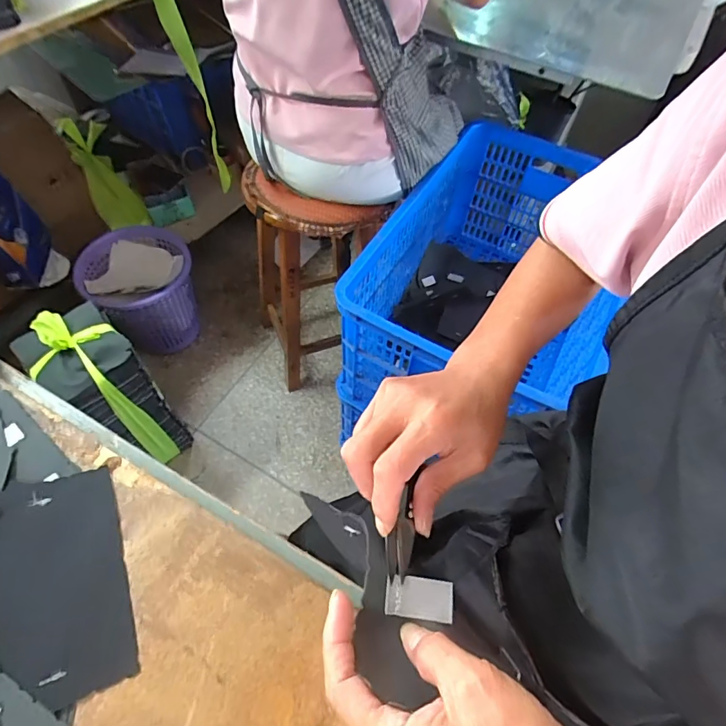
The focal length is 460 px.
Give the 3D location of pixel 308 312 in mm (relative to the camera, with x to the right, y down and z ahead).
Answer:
(-183, -169, 1522)

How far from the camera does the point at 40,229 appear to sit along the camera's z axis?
4.174 ft

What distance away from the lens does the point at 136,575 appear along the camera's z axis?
353mm

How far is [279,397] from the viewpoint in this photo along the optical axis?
53.17 inches

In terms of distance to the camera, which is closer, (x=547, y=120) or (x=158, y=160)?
(x=547, y=120)

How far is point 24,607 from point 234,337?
1191mm

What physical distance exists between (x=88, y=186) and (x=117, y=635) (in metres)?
1.714

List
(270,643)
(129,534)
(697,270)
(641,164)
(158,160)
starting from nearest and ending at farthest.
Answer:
(697,270) < (641,164) < (270,643) < (129,534) < (158,160)

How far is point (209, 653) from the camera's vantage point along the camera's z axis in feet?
1.071

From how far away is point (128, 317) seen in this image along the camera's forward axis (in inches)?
47.66

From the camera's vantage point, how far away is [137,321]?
1.238 meters

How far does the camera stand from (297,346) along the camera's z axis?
1241 millimetres

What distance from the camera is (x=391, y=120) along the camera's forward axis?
72.8 cm

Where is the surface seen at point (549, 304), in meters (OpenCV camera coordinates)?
(0.141, -0.044, 0.347)

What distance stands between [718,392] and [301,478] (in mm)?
1166

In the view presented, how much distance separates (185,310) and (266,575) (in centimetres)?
111.5

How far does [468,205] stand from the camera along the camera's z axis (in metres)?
1.138

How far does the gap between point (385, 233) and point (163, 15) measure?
98.1 centimetres

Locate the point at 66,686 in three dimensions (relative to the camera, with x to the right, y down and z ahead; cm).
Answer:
(-20.1, 22.0, 31.0)

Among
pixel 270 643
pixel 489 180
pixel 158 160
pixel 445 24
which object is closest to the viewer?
pixel 270 643

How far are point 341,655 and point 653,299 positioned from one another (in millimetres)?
226

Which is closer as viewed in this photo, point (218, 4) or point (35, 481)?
point (35, 481)

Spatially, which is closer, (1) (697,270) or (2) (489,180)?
(1) (697,270)
